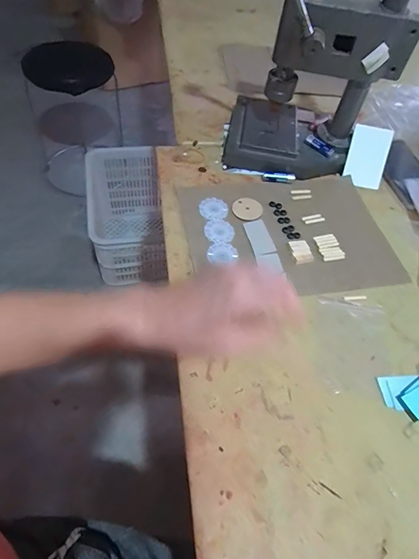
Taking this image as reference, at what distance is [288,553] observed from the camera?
0.973ft

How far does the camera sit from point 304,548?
0.300 meters

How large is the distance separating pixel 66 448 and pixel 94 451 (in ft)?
0.241

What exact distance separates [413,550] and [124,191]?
1319mm

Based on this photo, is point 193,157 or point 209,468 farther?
point 193,157

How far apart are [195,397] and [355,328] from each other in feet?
0.678

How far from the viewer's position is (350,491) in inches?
12.98

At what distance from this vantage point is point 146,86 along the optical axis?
79.36 inches

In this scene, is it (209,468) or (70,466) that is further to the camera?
(70,466)

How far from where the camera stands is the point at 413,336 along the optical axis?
432 mm

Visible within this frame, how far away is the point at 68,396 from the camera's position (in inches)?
41.19

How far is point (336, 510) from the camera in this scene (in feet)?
1.049

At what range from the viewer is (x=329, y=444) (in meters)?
0.349

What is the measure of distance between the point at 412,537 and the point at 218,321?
0.821 ft

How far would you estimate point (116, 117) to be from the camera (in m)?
1.967

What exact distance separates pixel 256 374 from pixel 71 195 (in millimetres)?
1406

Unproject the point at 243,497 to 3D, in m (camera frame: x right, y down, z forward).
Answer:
(0.029, 0.187, 0.315)

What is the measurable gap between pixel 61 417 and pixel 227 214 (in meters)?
0.811

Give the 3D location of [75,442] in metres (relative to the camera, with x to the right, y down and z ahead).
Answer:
(-0.356, 0.433, 0.977)

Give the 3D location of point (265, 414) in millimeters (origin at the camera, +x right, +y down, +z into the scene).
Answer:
(55, 133, 360)

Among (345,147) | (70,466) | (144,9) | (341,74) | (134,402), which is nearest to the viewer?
(341,74)

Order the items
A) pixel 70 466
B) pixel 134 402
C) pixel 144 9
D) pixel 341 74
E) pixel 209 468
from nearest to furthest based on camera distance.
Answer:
pixel 209 468 → pixel 341 74 → pixel 70 466 → pixel 134 402 → pixel 144 9

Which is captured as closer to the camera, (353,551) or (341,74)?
(353,551)
